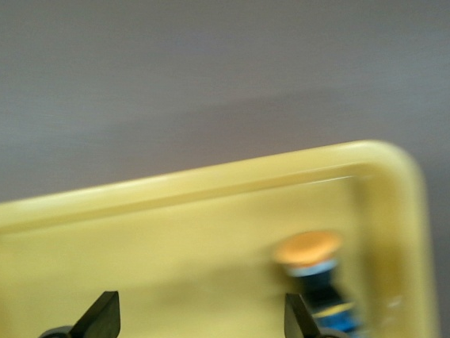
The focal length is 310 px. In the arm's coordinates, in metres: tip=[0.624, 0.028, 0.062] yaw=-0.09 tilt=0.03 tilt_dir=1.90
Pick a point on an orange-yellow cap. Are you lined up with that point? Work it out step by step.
Orange-yellow cap: at (308, 249)
Going straight down, the gripper lands at: (211, 264)
Error right in the image ≈ 0.066 m
Error up in the image ≈ 0.018 m
Image right, in the arm's axes = (cos(yaw), sin(yaw)) = (cos(-0.09), sin(-0.09)) = (0.996, -0.090)
Image up, in the arm's axes = (-sin(yaw), cos(yaw)) = (0.090, 0.996)
Move = error right × image right + error up × image up = 0.066 × (0.996, -0.090) + 0.018 × (0.090, 0.996) = (0.067, 0.012) m
Goal = tip + move = (0.624, 0.028) + (0.067, 0.012) = (0.691, 0.040) m
Length of the move = √(0.067² + 0.012²) = 0.068 m
Lined up (within 0.02 m)? 0.068 ≥ 0.02, so no
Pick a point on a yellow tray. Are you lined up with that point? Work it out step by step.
Yellow tray: at (184, 242)
Going straight down, the gripper lands at: (211, 264)
Error right in the image ≈ -0.020 m
Error up in the image ≈ 0.017 m
Image right, in the arm's axes = (cos(yaw), sin(yaw)) = (cos(-0.09), sin(-0.09)) = (0.996, -0.090)
Image up, in the arm's axes = (-sin(yaw), cos(yaw)) = (0.090, 0.996)
Move = error right × image right + error up × image up = -0.020 × (0.996, -0.090) + 0.017 × (0.090, 0.996) = (-0.018, 0.019) m
Goal = tip + move = (0.624, 0.028) + (-0.018, 0.019) = (0.606, 0.047) m
Length of the move = √((-0.018)² + 0.019²) = 0.026 m
Lined up (within 0.02 m)? 0.026 ≥ 0.02, so no
